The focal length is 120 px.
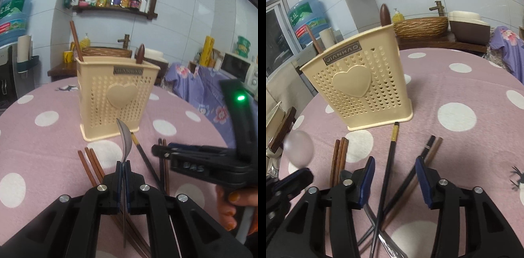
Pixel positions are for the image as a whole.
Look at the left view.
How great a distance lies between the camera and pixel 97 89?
0.17 m

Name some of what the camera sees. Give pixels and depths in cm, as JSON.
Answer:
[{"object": "cream utensil holder", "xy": [115, 99], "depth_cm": 19.8}, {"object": "thin spoon", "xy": [126, 139], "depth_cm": 12.5}]

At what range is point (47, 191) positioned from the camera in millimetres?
138

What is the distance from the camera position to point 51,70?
0.64 m

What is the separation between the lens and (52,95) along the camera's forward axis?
0.36 meters

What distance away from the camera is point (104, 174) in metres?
0.18

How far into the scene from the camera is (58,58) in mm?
733

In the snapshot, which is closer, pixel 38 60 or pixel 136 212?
pixel 136 212

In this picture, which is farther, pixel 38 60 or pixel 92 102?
pixel 38 60

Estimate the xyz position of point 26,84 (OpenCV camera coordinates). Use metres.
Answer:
(-0.703, -0.320, 0.569)

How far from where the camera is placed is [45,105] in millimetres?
304

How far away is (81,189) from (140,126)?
7.96 inches

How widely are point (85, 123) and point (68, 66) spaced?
2.456ft

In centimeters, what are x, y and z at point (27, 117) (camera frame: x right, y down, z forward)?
(-28.3, -3.6, 25.0)

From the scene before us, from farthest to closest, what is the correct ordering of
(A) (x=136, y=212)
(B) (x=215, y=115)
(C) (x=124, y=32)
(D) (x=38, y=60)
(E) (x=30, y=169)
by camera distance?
(C) (x=124, y=32)
(B) (x=215, y=115)
(D) (x=38, y=60)
(E) (x=30, y=169)
(A) (x=136, y=212)

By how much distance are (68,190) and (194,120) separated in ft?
1.44

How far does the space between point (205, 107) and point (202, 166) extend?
101.3 cm

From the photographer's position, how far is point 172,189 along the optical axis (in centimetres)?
18.6
